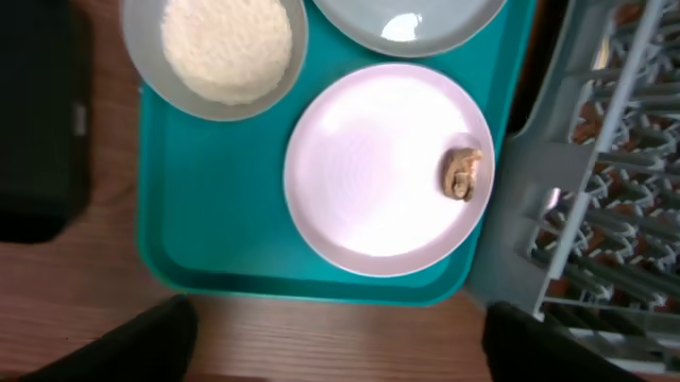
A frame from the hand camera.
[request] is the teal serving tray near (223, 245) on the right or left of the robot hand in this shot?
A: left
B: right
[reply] A: left
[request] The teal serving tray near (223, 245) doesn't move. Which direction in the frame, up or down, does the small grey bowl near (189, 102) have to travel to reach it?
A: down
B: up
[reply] A: down
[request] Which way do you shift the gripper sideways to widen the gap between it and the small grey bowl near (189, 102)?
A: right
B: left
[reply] A: right
